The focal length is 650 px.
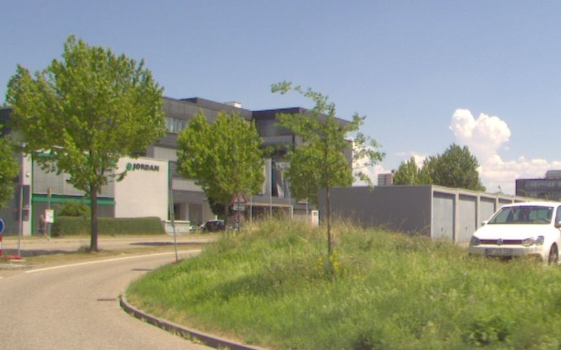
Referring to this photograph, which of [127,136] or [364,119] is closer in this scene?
[364,119]

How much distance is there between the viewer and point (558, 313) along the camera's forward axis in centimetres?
752

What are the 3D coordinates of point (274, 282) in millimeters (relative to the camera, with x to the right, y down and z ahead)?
(-83, 1881, 11840)

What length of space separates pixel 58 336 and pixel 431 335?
5.95m

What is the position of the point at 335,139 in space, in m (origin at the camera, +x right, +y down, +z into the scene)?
(1.06, -0.65, 12.32)

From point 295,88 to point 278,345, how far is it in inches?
233

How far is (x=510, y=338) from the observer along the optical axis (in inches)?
265

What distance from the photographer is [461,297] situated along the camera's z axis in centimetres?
894

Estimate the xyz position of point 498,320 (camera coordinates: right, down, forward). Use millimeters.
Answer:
(2518, 1626, 7105)

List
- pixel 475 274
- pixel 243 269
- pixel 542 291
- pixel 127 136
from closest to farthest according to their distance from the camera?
pixel 542 291, pixel 475 274, pixel 243 269, pixel 127 136

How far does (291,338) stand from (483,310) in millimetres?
2562

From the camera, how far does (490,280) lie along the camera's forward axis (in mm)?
9735

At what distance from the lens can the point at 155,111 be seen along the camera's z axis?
3316 centimetres

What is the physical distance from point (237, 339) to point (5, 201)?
41.2 m

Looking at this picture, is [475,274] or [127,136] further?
[127,136]

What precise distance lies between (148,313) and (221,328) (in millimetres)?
3035

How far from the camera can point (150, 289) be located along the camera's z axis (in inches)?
612

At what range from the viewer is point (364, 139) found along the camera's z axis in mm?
12288

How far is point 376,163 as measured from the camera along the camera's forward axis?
490 inches

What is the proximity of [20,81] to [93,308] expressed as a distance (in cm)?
2106

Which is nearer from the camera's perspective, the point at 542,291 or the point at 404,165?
the point at 542,291

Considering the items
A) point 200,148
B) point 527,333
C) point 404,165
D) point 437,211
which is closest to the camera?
point 527,333

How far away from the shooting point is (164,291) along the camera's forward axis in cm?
1405
